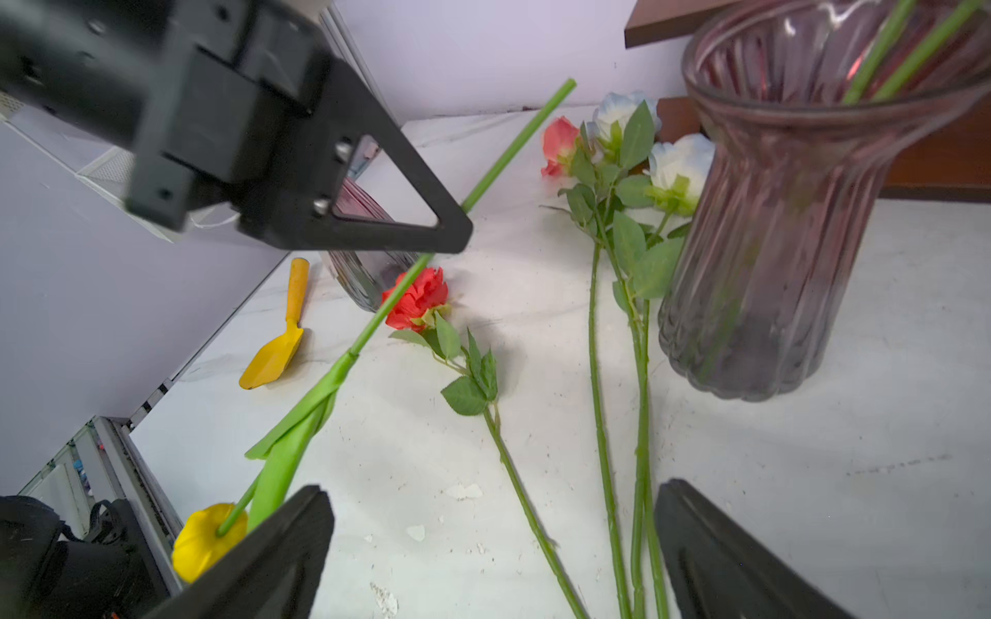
The along-axis distance from the fingertips to the long green stem near (490, 422) works out to 17.2 centimetres.
The along-axis distance from the fingertips to the red rose near (425, 295) works out to 26.5 centimetres.
To be in line with the red rose near (425, 295), the fingertips should slide 7.1 centimetres left.
